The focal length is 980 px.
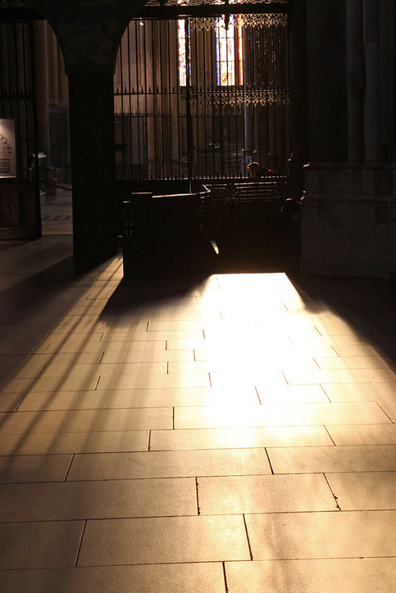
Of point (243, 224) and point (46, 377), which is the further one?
point (243, 224)

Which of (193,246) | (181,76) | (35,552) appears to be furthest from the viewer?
(181,76)

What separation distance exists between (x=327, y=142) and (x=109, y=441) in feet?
20.7

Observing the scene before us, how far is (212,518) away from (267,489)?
1.15 ft

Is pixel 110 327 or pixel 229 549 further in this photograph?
pixel 110 327

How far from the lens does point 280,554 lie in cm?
318

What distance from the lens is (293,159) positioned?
628 inches

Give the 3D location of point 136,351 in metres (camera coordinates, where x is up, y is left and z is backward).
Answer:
(-0.36, 0.40, -6.45)

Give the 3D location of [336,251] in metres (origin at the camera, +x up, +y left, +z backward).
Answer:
(0.46, -1.40, -9.84)

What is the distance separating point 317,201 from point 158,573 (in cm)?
727

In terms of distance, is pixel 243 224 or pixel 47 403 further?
pixel 243 224

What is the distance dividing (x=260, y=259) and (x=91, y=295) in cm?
325

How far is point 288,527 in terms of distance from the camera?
3.40 meters

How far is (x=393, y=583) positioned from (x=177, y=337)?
4.06m

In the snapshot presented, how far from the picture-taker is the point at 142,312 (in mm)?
8052

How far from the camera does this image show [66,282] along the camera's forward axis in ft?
32.8

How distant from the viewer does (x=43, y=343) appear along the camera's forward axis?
6796mm

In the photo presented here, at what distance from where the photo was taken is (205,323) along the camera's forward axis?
742 centimetres

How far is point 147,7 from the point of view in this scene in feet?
46.5

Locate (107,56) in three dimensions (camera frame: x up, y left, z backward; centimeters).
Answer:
(305, 115, -1230)

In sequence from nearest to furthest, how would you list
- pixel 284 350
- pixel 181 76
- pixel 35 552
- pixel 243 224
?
pixel 35 552 → pixel 284 350 → pixel 243 224 → pixel 181 76

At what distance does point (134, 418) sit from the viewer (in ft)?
15.8

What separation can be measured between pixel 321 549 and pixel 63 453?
148 cm
